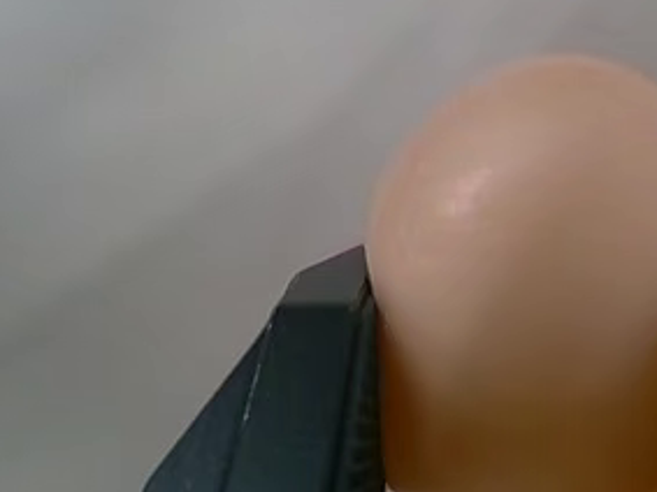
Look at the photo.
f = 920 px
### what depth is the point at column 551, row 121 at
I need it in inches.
Around 3.1 inches

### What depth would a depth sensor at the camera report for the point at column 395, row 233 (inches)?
Around 3.2 inches

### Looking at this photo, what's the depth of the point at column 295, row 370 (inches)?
Around 2.8 inches

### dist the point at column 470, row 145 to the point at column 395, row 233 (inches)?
Around 0.4 inches

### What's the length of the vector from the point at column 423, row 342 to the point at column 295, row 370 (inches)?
Around 0.5 inches

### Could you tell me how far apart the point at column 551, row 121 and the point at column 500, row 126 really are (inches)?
Around 0.2 inches

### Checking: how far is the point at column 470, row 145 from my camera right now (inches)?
Around 3.2 inches

